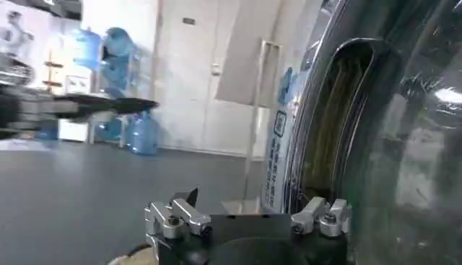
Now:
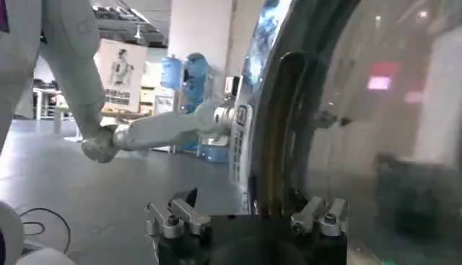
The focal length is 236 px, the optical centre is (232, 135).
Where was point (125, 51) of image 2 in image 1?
[18, 15]
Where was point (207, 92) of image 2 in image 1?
[132, 74]
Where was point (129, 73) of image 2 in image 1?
[27, 44]
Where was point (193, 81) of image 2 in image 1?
[114, 61]
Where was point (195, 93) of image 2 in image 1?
[117, 74]
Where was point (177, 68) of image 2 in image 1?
[94, 44]
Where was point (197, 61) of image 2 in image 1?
[119, 37]
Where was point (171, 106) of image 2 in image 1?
[86, 89]
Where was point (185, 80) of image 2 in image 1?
[104, 58]
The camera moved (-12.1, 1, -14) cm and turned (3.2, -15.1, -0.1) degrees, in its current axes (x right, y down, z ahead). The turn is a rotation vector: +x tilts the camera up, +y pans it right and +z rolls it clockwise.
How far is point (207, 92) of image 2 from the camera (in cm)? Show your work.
Same point in image 1: (132, 74)
Lens distortion: small
With the camera's turn undone = (132, 74) rotated by (-3.2, 15.1, 0.1) degrees = (200, 92)
Parallax in x = 200 - 207 = -7 px, too small to triangulate
Depth by eye ≈ 448.6 cm
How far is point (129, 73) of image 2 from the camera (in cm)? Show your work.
Same point in image 1: (27, 44)
Lens distortion: small
With the camera's turn undone = (27, 44) rotated by (-3.2, 15.1, 0.1) degrees = (120, 72)
Parallax in x = 120 - 129 = -9 px, too small to triangulate
Depth by eye ≈ 432.7 cm
